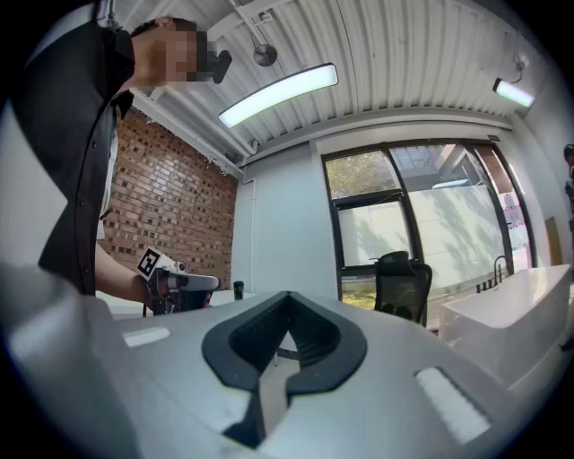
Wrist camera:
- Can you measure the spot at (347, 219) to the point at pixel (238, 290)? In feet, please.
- 4.6 feet
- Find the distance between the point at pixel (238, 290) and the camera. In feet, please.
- 3.2 feet
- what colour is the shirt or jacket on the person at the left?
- black
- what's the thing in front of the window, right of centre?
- an office chair
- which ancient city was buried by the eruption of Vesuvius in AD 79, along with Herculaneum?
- Pompeii was buried by that eruption.
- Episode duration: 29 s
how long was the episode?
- The episode lasted 29 seconds.
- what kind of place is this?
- It's an indoor room with a brick wall, big windows and a white corrugated ceiling.
